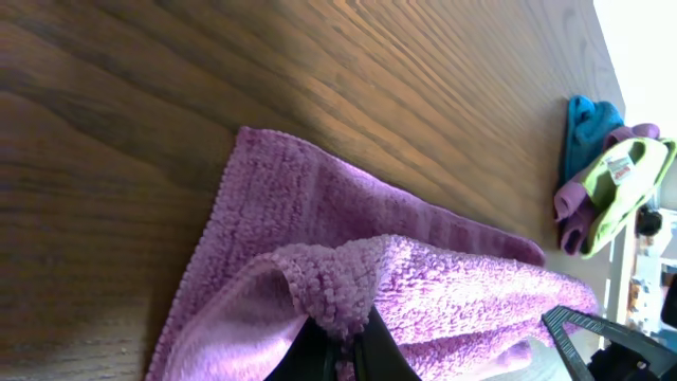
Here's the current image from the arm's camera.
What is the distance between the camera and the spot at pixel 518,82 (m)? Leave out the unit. 0.297
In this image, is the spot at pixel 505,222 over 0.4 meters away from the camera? no
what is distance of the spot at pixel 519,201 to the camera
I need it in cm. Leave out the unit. 32.3
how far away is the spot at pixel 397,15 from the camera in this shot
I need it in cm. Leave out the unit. 17.2
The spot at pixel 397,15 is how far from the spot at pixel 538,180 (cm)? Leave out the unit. 27.2
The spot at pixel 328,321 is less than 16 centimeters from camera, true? yes
